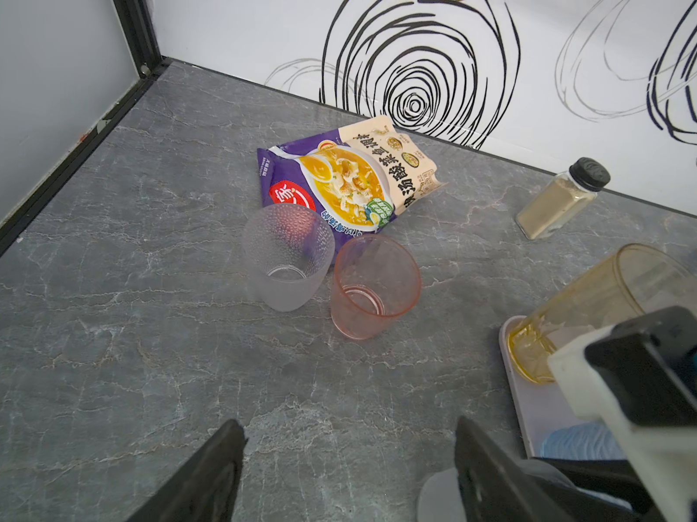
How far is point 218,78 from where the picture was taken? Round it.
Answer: 45cm
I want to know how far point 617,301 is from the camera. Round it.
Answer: 20cm
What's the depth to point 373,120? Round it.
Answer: 43cm
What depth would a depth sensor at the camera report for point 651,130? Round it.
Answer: 49cm
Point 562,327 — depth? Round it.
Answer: 25cm
